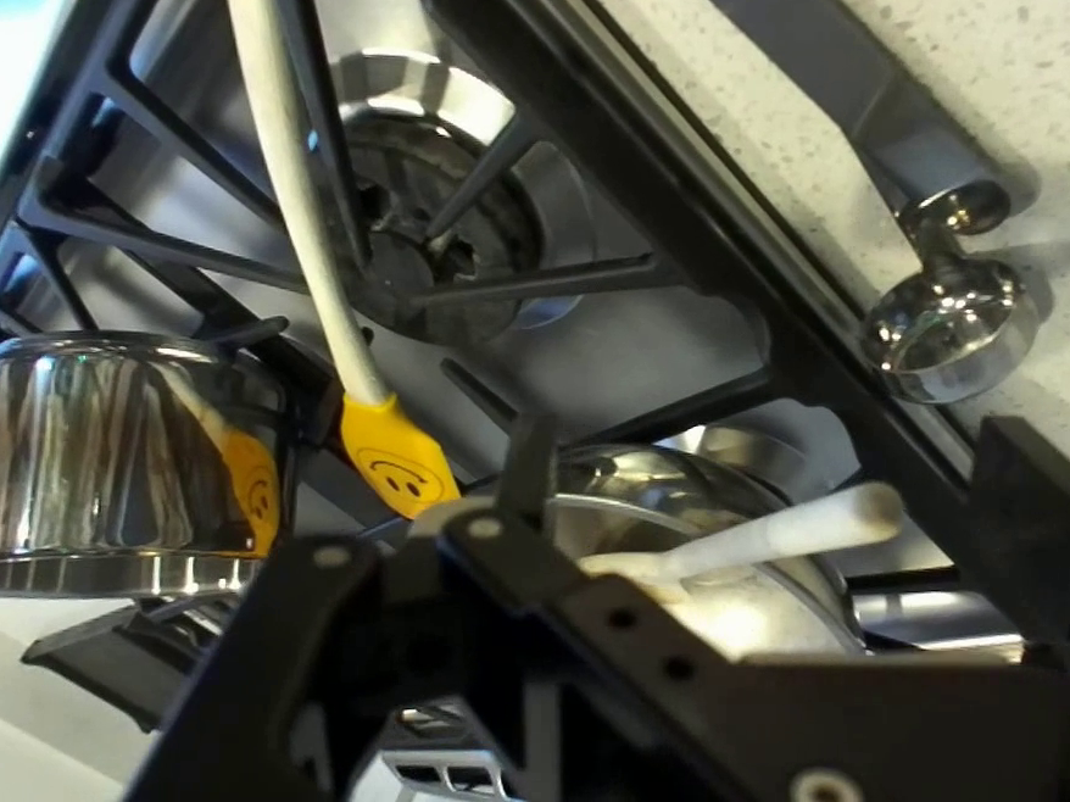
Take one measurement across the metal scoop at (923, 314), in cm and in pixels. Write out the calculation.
Real size ≈ 5.3 cm
Edges: (865, 352), (1002, 263)
Size in the image = sqrt((1002 - 865)^2 + (352 - 263)^2) = 163 px
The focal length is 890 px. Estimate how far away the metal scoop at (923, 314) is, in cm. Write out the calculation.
Distance from the camera = focal length * real size / size in the image = 890 * 5.3 / 163 = 28.9 cm
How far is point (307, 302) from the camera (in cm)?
44.3
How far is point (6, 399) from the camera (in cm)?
40.9
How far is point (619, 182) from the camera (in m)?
0.295
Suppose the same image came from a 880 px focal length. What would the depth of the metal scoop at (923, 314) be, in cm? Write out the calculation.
Distance from the camera = focal length * real size / size in the image = 880 * 5.3 / 163 = 28.6 cm
